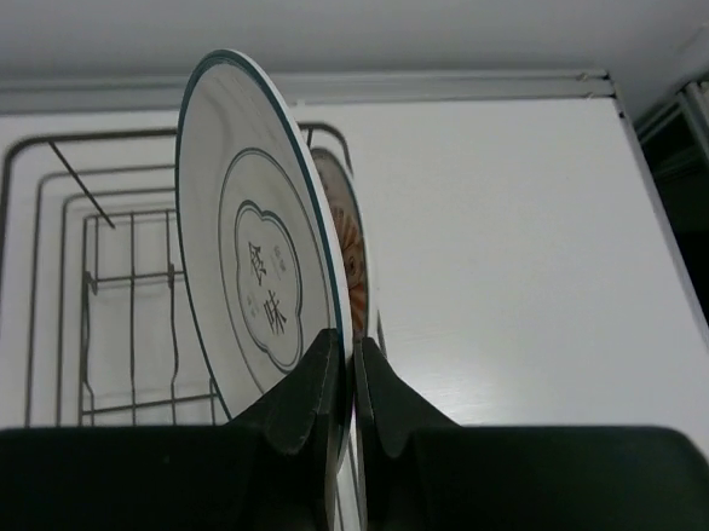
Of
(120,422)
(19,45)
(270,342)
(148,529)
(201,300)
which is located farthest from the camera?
(19,45)

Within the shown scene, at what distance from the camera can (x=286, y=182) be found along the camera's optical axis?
16.2 cm

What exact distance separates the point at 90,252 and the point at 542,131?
1.657ft

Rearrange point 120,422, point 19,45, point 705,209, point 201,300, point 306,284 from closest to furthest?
point 306,284 → point 201,300 → point 120,422 → point 19,45 → point 705,209

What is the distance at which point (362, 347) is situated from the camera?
12.6 cm

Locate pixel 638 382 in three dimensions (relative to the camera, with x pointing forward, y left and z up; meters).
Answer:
(0.468, -0.282, -0.117)

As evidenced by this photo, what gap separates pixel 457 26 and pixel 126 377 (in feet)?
1.676

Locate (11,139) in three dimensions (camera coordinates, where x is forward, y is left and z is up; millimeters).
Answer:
(464, 337, 124)

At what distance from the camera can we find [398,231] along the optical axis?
48.9 cm

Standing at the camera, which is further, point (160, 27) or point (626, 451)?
point (160, 27)

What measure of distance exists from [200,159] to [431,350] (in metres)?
0.302

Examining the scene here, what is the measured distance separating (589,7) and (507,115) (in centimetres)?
15.8

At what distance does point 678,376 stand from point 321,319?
47.2 cm

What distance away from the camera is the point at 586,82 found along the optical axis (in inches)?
24.54

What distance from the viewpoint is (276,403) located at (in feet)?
0.293

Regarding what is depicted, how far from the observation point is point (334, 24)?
0.524 metres

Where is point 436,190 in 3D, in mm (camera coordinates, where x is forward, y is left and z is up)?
(513, -87, 80)

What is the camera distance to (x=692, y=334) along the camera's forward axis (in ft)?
1.628

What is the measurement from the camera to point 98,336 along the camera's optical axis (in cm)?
40.9

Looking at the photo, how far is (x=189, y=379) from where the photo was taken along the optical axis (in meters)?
0.408

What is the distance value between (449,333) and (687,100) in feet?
1.910

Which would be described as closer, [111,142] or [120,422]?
[120,422]

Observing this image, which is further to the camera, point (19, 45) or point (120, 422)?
point (19, 45)
